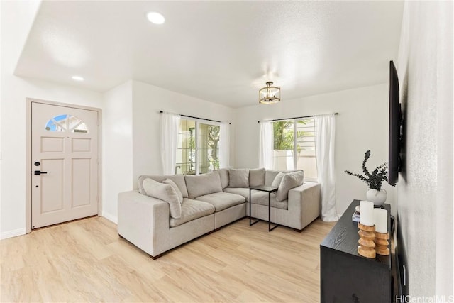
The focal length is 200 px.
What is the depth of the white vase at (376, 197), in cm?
240.4
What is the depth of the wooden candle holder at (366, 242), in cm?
123.4
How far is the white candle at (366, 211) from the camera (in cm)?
123.0
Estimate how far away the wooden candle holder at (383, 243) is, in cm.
127.0
